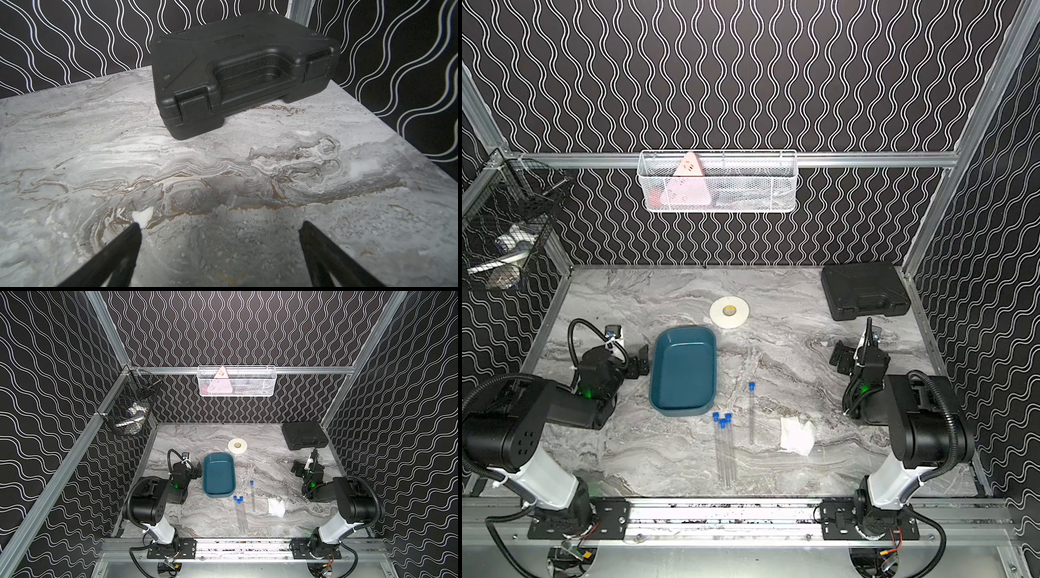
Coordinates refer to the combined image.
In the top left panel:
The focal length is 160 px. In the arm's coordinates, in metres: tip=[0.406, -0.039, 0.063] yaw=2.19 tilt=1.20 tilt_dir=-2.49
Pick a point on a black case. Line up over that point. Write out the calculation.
Black case: pixel (243, 65)
Spot straight below the gripper: (228, 250)
Offset right in the picture: about 0.027 m
Offset up in the picture: about 0.186 m
Picture right, in the arm's axes = (cos(yaw), sin(yaw)) = (cos(2.19), sin(2.19)) = (-0.580, 0.814)
Picture up, in the arm's axes = (-sin(yaw), cos(yaw)) = (-0.814, -0.580)
Move = offset right * picture right + offset up * picture up = 0.027 * (-0.580, 0.814) + 0.186 * (-0.814, -0.580) = (-0.167, -0.086) m
Target = tip + move = (0.406, -0.039) + (-0.167, -0.086) = (0.239, -0.125) m
Length of the move = sqrt((-0.167)^2 + (-0.086)^2) = 0.188 m
Lined up to begin with (within 0.02 m)? 0.188 >= 0.02, so no
